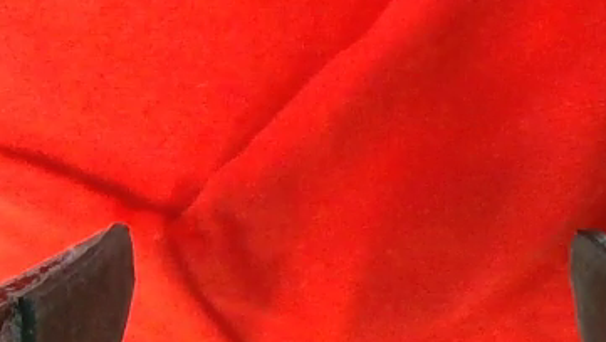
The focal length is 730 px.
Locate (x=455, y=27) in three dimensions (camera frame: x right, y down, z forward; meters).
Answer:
(0.031, -0.029, 0.142)

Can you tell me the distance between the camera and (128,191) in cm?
17.4

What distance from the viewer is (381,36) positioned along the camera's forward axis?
148 mm

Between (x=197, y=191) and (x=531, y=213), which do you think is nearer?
(x=531, y=213)

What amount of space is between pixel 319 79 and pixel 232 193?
33mm

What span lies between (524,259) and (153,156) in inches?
3.39

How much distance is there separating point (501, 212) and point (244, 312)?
0.215ft

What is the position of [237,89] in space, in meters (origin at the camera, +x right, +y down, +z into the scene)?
(-0.014, -0.018, 0.162)

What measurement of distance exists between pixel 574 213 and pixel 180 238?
0.291ft

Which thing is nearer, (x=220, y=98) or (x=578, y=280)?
(x=578, y=280)

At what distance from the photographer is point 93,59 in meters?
0.17

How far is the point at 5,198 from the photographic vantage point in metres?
0.18

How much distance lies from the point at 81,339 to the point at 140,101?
0.06 m

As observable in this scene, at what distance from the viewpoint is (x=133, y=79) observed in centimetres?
16.8

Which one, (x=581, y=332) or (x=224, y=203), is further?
(x=224, y=203)

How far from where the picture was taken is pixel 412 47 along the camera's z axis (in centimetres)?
14.5

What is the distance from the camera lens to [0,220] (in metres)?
0.18

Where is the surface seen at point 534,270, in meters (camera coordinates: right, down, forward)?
(0.049, 0.021, 0.150)

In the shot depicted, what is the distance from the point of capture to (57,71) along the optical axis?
0.17 metres

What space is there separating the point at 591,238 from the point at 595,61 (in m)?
0.04

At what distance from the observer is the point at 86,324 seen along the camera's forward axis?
0.417ft
